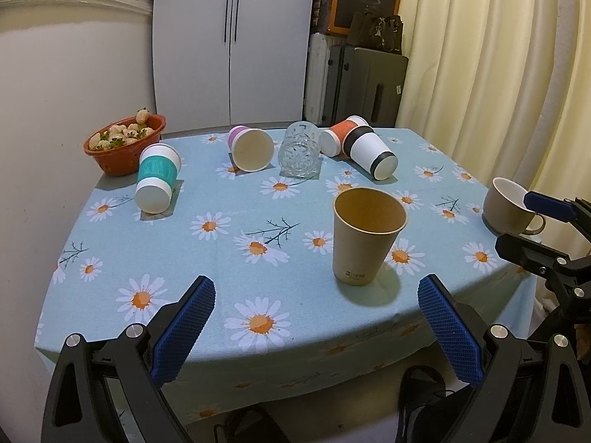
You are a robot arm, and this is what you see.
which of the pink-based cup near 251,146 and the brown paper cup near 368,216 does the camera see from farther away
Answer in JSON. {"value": "pink-based cup"}
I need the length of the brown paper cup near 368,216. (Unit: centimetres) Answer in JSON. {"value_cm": 9.9}
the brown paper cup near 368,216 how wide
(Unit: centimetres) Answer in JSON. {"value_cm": 5.6}
